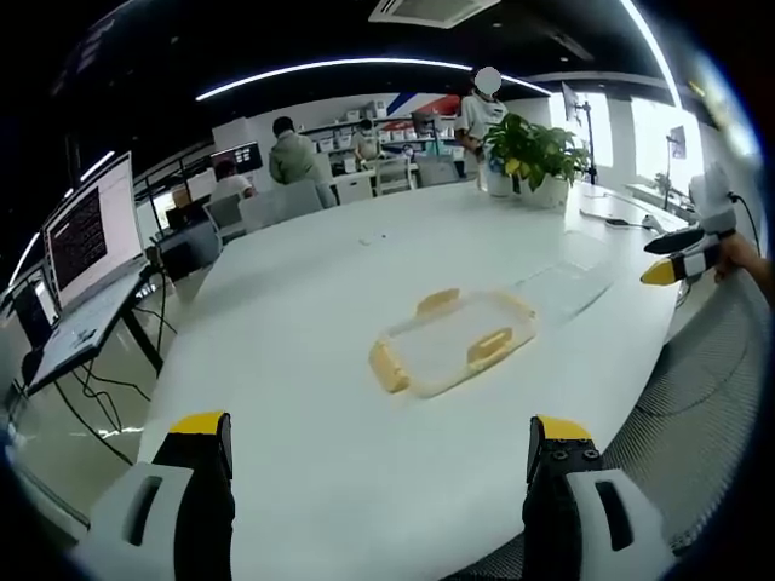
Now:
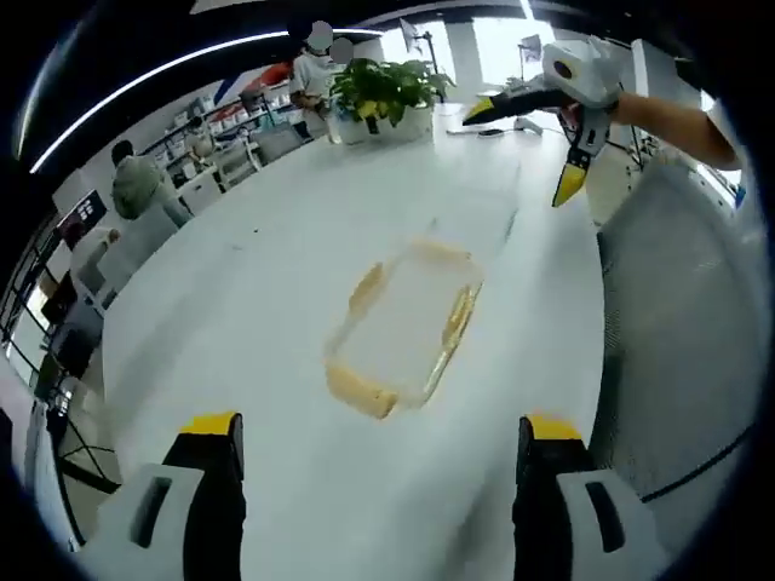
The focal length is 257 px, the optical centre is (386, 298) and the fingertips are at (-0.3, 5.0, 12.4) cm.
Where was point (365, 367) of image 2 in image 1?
[402, 352]
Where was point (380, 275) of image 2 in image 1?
[453, 298]
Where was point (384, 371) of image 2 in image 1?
[413, 361]
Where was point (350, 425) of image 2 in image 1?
[366, 389]
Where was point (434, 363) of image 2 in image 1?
[454, 373]
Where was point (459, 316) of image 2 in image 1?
[490, 346]
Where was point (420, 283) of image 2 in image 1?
[481, 318]
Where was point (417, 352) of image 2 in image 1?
[446, 361]
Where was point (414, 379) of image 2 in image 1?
[432, 377]
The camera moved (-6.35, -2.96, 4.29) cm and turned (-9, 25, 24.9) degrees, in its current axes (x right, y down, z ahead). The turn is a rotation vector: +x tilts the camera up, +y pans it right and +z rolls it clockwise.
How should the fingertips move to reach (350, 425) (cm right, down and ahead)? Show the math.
Match in image 1: (366, 389)
Lens distortion: small
Without the rotation = (366, 389) rotated by (9, -25, -24.9) degrees = (285, 378)
Disparity in x = 285 - 350 = -65 px
Pixels from centre = 285 - 386 = -101 px
Depth = (focal length * move right - pixels from centre * move ahead) / disparity = (257 * (-6.35) - (-101) * 4.29) / (-65) = (-1631.95 - (-433.29)) / (-65) = -1198.66 / (-65) = 18.4 cm
Right of the camera ≈ -2.8 cm
Down from the camera ≈ 10.0 cm
Offset = (right, down, depth) - fingertips = (-2.8, 10.0, 18.4) - (-0.3, 5.0, 12.4) = (-2.5, 5.0, 6.0) cm
Between the fingers? no
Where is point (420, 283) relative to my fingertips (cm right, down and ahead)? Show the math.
Match in image 1: (481, 318)
Lens distortion: too large to triangulate
Estimated depth ≈ 27.9 cm
Right of the camera = (x - centre x) * depth / focal length = (420 - 386) * 27.9 / 257 = 3.7 cm
Down from the camera = (y - centre y) * depth / focal length = (283 - 298) * 27.9 / 257 = -1.6 cm
Offset = (right, down, depth) - fingertips = (3.7, -1.6, 27.9) - (-0.3, 5.0, 12.4) = (4.0, -6.6, 15.5) cm
Between the fingers? no
